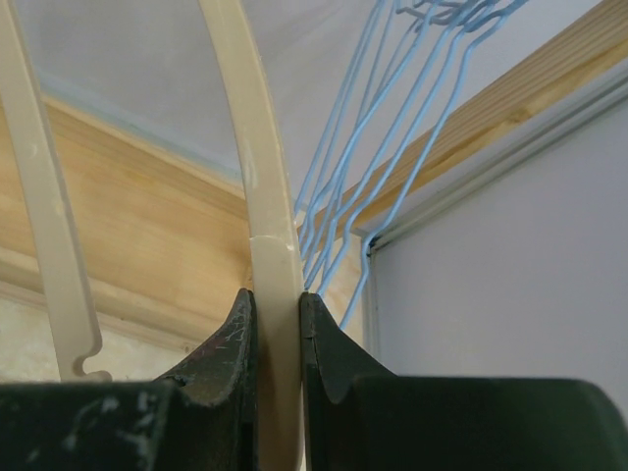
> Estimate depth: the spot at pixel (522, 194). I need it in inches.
The spot at pixel (522, 194) has a depth from the camera of 27.1 in.
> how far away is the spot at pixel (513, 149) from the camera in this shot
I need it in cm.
The distance between the lens and the spot at pixel (513, 149) is 70.6 cm.
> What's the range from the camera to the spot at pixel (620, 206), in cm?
From where the picture was taken, the spot at pixel (620, 206) is about 56.2 cm away.
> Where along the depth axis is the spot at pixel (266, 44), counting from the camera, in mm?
The distance between the lens and the spot at pixel (266, 44) is 579 mm.
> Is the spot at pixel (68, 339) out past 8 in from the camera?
no
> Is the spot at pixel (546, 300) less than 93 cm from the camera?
yes
